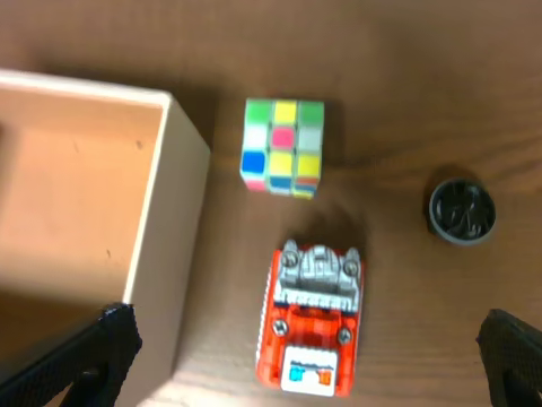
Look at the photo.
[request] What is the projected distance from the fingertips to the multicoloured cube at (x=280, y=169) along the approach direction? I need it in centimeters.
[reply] 16.5
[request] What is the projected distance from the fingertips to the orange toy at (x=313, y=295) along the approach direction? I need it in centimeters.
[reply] 11.1
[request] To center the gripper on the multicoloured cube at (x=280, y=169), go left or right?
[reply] left
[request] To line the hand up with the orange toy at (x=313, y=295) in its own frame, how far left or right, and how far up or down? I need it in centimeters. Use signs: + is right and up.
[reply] (0.5, -7.6)
